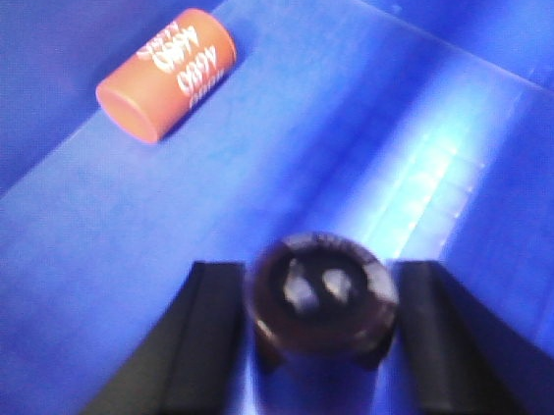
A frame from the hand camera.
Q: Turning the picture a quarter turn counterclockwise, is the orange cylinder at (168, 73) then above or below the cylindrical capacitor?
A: Below.
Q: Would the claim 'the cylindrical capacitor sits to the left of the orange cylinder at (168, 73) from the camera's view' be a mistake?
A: Yes.
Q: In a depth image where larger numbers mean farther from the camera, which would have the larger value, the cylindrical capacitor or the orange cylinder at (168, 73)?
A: The orange cylinder.
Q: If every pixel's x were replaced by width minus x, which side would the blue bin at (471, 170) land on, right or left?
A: Left.
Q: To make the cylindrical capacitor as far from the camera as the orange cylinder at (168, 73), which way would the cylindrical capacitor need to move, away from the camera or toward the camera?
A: Away from the camera.
